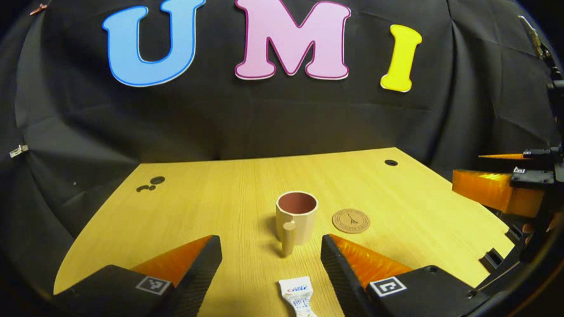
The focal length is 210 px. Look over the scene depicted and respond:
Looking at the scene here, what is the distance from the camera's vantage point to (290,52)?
0.51 m

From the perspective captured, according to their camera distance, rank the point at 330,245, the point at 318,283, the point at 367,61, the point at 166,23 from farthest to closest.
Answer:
the point at 367,61
the point at 166,23
the point at 318,283
the point at 330,245

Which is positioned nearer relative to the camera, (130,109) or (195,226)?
(195,226)

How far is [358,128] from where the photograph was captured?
27.59 inches

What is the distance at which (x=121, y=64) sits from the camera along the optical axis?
39.4 cm

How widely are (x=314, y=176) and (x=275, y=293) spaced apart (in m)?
0.41

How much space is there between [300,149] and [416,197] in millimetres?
431

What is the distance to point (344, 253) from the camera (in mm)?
123

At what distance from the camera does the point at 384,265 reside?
0.10m

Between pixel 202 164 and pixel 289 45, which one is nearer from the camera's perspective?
pixel 289 45

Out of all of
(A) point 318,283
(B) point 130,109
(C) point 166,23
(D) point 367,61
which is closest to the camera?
(A) point 318,283

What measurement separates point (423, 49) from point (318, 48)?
46.7cm

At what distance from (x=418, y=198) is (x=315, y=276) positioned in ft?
1.27

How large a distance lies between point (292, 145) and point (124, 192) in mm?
584

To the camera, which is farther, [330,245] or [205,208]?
[205,208]

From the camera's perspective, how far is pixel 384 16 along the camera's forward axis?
1.491 ft

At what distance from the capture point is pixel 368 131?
0.72 m

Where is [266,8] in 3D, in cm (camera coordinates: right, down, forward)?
(-3.7, -46.8, 41.3)

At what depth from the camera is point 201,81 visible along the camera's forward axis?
19.95 inches

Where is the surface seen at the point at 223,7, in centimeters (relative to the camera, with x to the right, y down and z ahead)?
(-15.6, -46.7, 39.0)

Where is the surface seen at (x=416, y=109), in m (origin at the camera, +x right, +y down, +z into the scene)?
(0.568, -0.222, 0.691)

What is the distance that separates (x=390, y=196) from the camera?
498mm

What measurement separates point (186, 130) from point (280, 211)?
1.461ft
